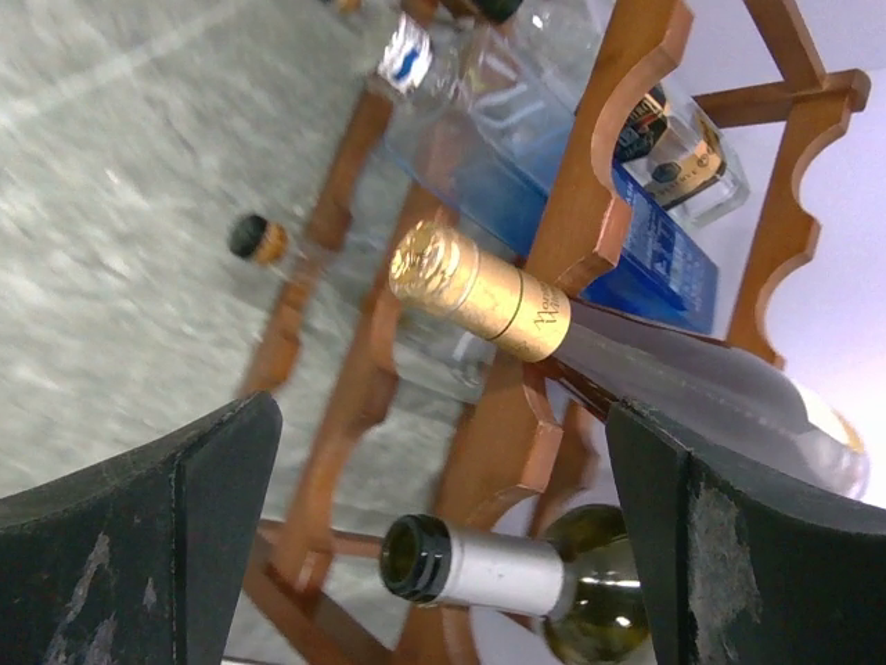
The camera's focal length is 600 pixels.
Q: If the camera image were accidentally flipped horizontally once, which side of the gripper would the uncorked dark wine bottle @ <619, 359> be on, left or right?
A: Left
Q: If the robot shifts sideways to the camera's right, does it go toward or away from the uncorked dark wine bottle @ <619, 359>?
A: Toward
